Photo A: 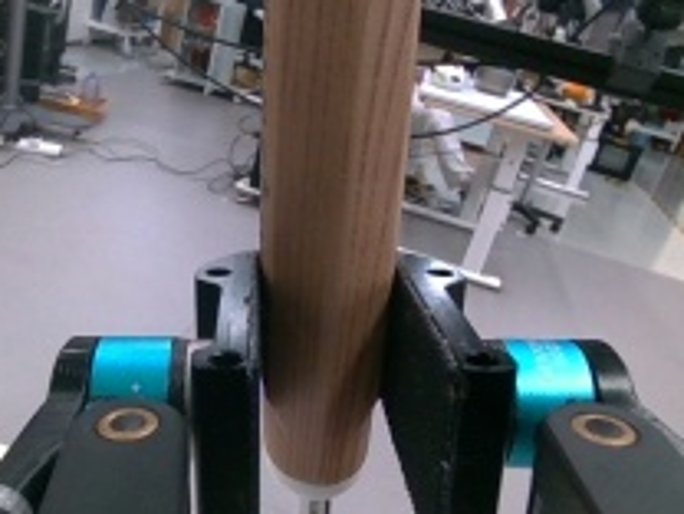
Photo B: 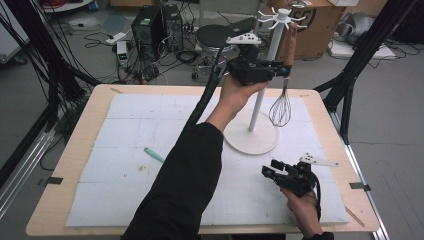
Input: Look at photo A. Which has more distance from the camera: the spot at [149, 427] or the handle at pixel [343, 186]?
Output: The handle at pixel [343, 186] is the more distant one.
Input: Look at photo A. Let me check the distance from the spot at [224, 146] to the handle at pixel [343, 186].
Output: My estimate is 3.76 metres.
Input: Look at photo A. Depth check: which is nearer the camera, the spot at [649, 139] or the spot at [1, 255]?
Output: The spot at [1, 255] is closer.
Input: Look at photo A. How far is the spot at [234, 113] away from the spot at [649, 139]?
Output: Somewhere around 3.53 metres.
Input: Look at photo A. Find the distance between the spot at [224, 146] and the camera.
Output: About 3.75 metres.
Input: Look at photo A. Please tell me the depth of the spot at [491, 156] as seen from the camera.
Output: I'd estimate 3.25 metres.
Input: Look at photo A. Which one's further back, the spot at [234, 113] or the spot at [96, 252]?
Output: The spot at [234, 113] is the farther one.
